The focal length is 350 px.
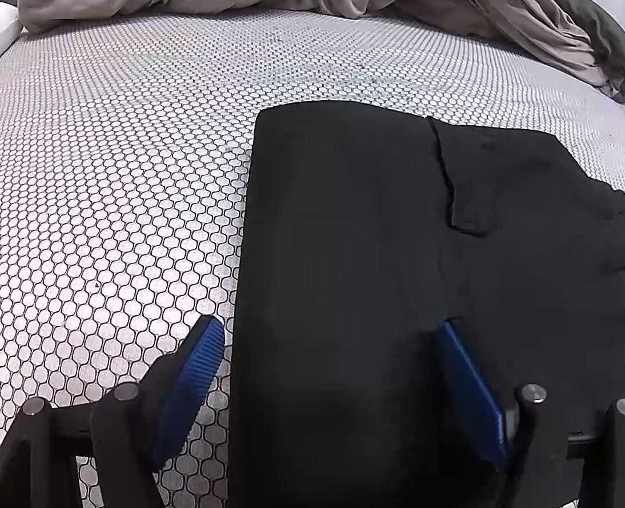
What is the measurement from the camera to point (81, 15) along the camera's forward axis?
0.356 m

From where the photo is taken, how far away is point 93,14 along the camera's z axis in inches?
14.31

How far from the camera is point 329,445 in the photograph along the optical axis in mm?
120

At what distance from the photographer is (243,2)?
0.431 meters

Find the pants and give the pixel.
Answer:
(368, 280)

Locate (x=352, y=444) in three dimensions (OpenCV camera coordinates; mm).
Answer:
(14, 73, 120)

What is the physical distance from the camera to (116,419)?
0.068 metres

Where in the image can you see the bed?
(83, 189)

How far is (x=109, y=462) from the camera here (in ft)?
0.181

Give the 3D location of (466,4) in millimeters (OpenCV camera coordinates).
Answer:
(295, -486, 517)

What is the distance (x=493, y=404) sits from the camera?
7.3 centimetres

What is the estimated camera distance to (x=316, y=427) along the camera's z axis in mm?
123
